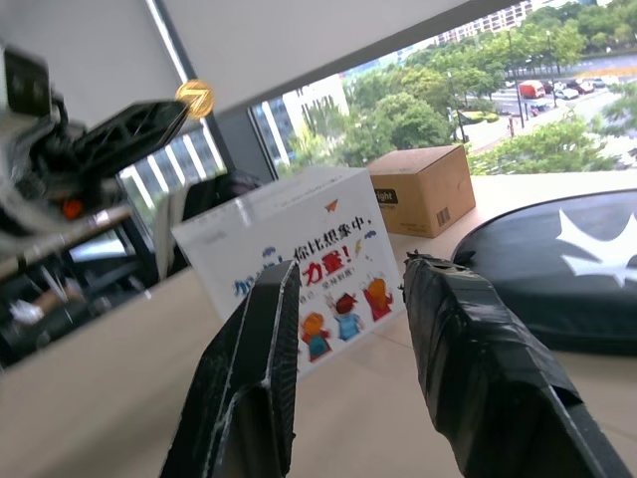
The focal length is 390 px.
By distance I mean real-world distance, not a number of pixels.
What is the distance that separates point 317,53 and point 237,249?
0.625 metres

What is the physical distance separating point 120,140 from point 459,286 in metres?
0.207

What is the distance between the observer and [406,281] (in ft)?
0.320

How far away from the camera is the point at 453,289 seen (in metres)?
0.073

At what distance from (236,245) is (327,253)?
81 mm

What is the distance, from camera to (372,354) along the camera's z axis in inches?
14.43

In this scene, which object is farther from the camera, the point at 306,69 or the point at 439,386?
the point at 306,69

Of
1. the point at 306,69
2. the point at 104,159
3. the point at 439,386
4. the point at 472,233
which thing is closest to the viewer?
the point at 439,386

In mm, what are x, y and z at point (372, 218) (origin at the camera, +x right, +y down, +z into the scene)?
(54, -19, 344)

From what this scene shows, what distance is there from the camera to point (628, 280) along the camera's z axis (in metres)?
0.305

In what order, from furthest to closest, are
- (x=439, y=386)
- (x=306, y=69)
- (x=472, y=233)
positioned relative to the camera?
(x=306, y=69), (x=472, y=233), (x=439, y=386)

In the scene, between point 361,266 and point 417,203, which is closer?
point 361,266

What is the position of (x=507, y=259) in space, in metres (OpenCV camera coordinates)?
(0.194, 0.018, 0.390)

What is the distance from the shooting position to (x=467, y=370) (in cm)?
6.4

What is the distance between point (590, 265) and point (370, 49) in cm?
53.0

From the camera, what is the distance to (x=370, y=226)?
0.345 metres

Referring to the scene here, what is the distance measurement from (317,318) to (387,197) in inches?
9.36

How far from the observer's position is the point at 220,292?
29.1 centimetres

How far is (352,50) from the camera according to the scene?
28.73 inches

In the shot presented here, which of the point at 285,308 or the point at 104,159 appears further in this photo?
the point at 104,159

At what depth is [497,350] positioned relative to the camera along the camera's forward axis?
60mm

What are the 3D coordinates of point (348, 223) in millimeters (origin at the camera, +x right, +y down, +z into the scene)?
(32, -14, 335)

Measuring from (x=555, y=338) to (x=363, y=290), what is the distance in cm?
15.4
